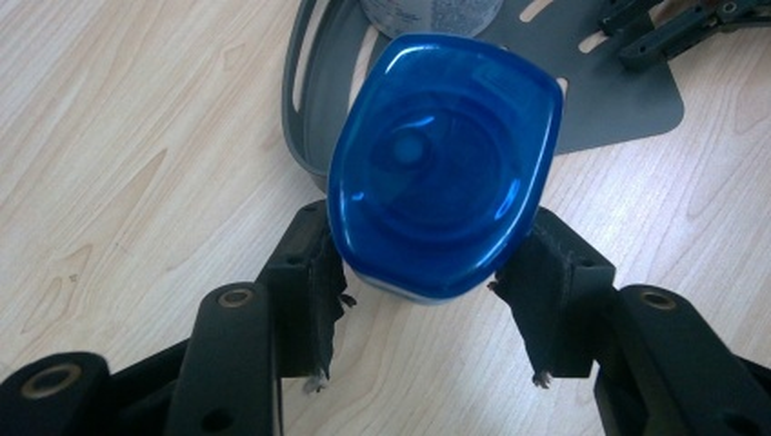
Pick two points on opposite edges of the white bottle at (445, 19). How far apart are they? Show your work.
True span ~ 7.2 cm
Opposite edges: (370, 19), (491, 19)
Apparent span = 491 - 370 = 121 px
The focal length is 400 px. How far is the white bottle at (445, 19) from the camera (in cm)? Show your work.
Distance = focal length * true span / apparent span = 400 * 7.2 / 121 = 23.8 cm
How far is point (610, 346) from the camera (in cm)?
7.2
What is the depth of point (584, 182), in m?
0.223
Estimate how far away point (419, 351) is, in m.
0.211
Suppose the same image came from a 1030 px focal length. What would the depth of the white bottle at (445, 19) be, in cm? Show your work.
Distance = focal length * true span / apparent span = 1030 * 7.2 / 121 = 61.3 cm
